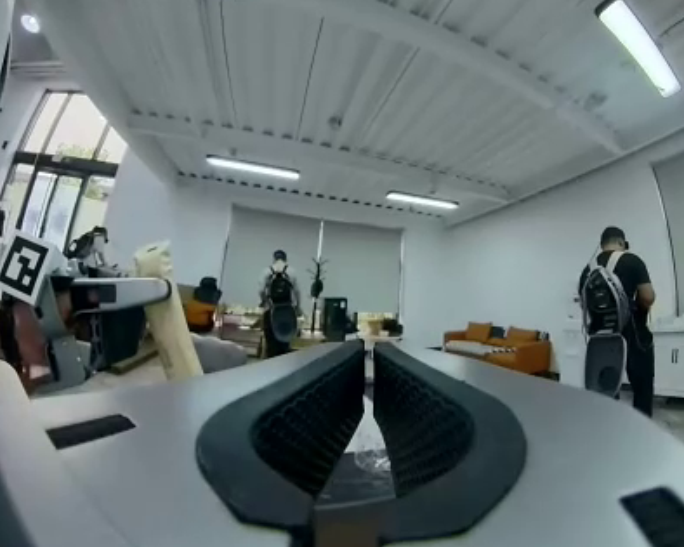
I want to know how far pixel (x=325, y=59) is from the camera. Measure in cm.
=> 159.8 centimetres
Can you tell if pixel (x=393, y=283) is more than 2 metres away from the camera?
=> Yes
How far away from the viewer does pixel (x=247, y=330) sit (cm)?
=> 437.1 centimetres
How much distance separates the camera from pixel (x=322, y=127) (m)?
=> 2.536 metres
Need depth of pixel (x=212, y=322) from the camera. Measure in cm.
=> 406.2 centimetres
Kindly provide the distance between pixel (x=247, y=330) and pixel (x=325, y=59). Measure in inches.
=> 159.0 inches
